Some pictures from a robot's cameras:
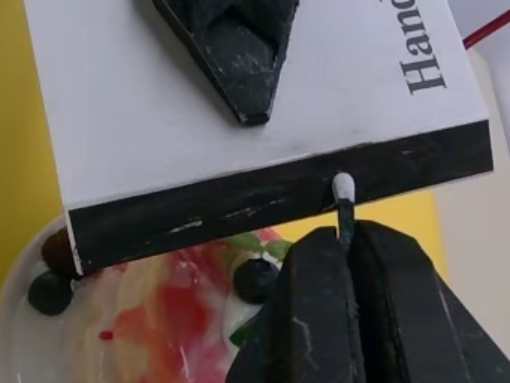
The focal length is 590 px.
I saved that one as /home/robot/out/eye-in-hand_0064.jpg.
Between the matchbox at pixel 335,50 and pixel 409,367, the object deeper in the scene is the matchbox at pixel 335,50.
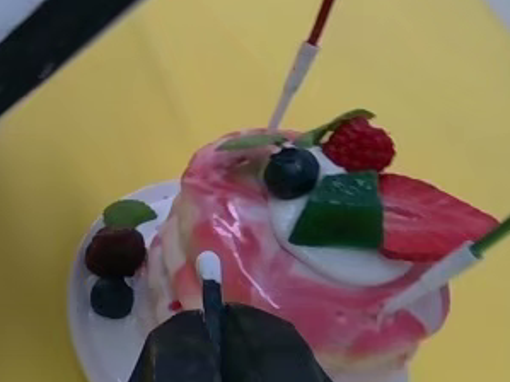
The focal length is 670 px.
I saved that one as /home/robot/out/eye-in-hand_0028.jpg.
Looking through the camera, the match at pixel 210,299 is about 4 inches away.
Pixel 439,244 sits 7 inches from the camera.
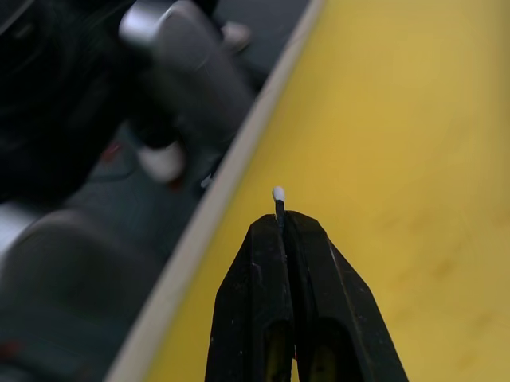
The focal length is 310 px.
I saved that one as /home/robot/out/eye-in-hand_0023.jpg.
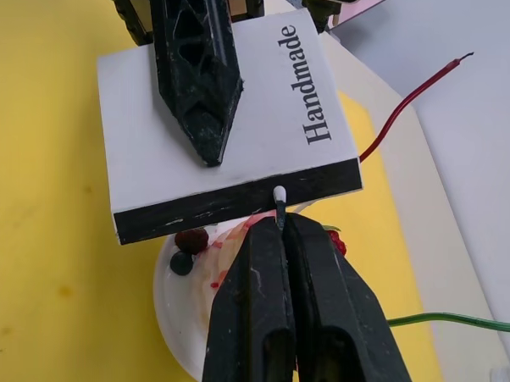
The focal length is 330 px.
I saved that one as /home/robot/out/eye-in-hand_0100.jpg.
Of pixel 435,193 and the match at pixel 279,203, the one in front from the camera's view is the match at pixel 279,203.
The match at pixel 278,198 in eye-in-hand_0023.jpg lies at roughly 4 inches from the camera.
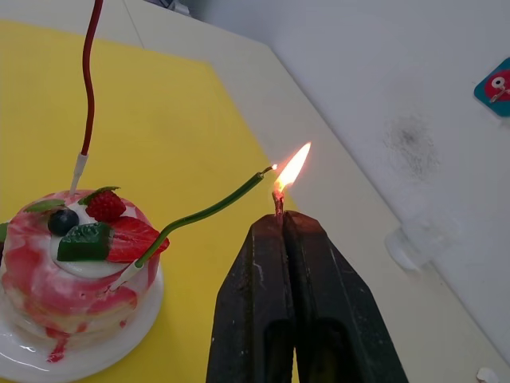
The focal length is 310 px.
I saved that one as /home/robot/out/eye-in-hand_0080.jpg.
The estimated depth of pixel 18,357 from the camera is 7 inches.
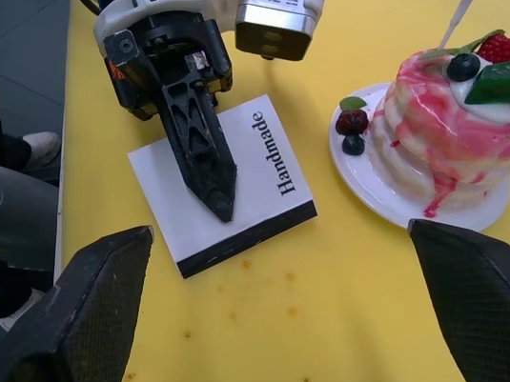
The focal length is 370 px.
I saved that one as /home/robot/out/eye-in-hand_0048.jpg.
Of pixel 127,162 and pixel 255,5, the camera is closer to pixel 255,5.
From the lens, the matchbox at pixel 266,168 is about 9 inches away.
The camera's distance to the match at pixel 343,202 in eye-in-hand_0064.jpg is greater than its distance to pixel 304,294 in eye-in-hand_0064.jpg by 1 inch.
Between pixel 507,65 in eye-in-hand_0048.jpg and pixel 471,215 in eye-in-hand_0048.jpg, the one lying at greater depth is pixel 471,215 in eye-in-hand_0048.jpg.
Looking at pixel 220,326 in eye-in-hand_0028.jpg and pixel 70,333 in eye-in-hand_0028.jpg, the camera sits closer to pixel 220,326 in eye-in-hand_0028.jpg.
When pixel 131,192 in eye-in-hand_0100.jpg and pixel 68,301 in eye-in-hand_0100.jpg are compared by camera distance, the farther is pixel 68,301 in eye-in-hand_0100.jpg.
